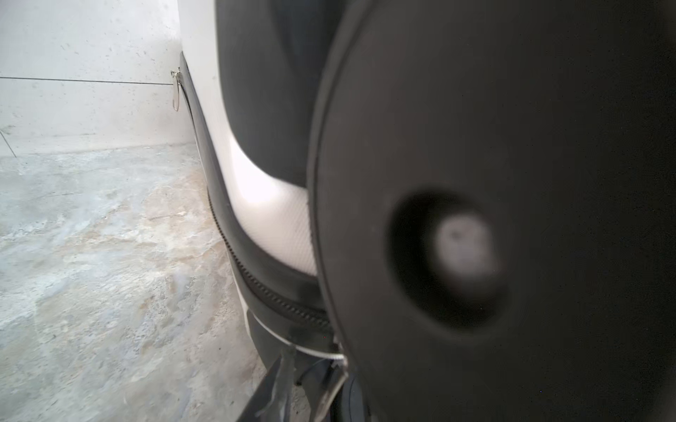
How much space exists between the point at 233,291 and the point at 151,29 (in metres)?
0.384

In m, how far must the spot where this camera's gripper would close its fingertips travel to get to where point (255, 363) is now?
0.090

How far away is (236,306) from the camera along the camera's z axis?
0.617 feet

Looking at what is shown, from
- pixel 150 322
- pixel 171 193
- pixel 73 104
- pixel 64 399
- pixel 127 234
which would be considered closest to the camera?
pixel 64 399

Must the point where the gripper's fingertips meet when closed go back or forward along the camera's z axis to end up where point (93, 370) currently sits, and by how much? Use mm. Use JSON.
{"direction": "forward", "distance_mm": 48}

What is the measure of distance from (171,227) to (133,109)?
25.8cm

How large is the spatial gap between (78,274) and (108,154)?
8.01 inches

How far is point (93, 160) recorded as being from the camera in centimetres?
30.1

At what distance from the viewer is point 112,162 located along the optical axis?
303mm

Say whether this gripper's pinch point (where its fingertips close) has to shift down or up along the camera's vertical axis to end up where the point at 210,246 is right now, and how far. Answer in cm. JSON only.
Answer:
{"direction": "up", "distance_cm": 3.0}

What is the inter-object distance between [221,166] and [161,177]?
26.5 cm

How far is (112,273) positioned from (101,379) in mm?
82

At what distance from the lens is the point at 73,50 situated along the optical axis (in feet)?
1.013

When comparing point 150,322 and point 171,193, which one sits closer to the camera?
point 150,322

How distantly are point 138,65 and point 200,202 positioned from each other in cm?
24.6

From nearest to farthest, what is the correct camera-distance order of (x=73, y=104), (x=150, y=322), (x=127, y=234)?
(x=150, y=322), (x=127, y=234), (x=73, y=104)

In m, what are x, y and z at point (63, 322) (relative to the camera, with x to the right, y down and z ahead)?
(-0.178, 0.062, 0.159)

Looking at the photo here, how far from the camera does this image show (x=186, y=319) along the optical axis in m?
0.174

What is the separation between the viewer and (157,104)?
381 millimetres

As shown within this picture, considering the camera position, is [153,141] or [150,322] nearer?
[150,322]

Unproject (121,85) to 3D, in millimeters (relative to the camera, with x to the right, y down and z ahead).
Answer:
(-303, -191, 349)

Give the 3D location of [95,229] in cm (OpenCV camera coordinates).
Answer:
(-21.7, 0.5, 22.1)

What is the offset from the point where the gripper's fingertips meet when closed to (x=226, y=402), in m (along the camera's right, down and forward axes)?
(-0.060, 0.049, 0.048)

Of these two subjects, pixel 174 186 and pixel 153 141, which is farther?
pixel 153 141

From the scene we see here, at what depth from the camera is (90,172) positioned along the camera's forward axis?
28.1 centimetres

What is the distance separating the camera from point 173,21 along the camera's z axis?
0.344m

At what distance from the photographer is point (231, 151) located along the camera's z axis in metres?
0.084
